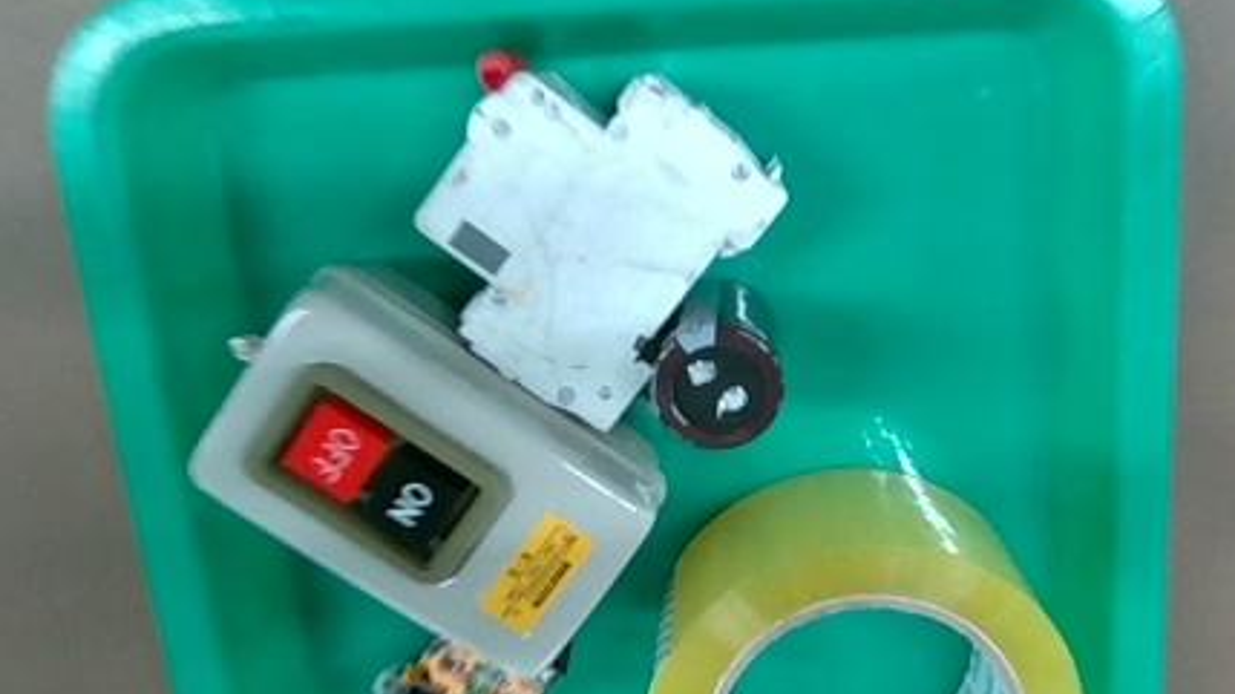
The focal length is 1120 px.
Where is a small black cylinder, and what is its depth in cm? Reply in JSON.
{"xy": [715, 367], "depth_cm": 25.3}
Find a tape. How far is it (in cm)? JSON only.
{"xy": [862, 692], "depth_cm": 33.2}
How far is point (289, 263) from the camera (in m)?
0.289
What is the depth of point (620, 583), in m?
0.320
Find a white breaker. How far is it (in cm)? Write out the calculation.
Position in the image: (594, 240)
Edges: (475, 351), (680, 92)
Size in the image = √((680 − 475)² + (351 − 92)²) = 330 px
Actual size ≈ 7.8 cm
Depth = focal length × actual size / size in the image = 1120 × 7.8 / 330 = 26.5 cm
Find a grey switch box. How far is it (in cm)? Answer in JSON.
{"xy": [418, 456], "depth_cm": 25.3}
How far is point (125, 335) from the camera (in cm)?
26.5
